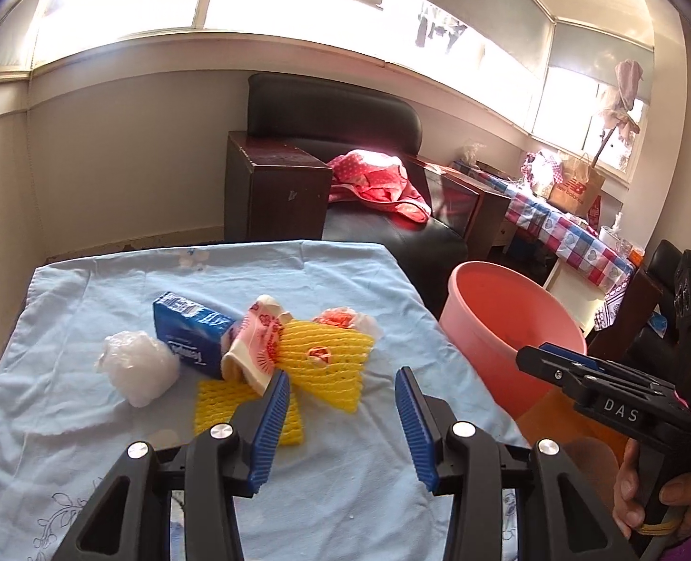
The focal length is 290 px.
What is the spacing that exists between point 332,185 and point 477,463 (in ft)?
3.123

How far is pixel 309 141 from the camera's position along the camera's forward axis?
101.9cm

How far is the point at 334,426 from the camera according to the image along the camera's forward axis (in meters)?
0.206

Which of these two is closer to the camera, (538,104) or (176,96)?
(176,96)

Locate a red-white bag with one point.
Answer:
(345,320)

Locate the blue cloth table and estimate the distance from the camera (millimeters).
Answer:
(357, 493), 161 millimeters

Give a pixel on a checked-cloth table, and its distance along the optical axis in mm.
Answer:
[571,232], 1151 mm

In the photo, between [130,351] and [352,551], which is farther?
[130,351]

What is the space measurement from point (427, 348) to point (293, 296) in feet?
0.522

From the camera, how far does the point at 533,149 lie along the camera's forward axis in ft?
6.055

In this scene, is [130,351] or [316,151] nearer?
[130,351]

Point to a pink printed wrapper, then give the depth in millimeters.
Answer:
(254, 346), 215 millimeters

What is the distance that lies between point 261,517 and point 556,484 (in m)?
0.171

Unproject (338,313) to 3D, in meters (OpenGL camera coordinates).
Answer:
(-0.007, -0.030, -0.261)

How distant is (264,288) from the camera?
33.2 centimetres

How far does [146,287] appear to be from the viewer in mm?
286

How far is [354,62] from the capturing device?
3.450ft

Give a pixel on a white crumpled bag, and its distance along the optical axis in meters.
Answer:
[138,374], 0.158 meters

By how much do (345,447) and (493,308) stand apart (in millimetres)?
364

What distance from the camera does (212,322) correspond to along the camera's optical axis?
0.666 ft

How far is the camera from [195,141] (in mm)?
993

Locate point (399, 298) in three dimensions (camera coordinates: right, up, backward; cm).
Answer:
(6.5, -2.2, -35.0)

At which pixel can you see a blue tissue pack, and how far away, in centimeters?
(188, 334), 20.0 centimeters
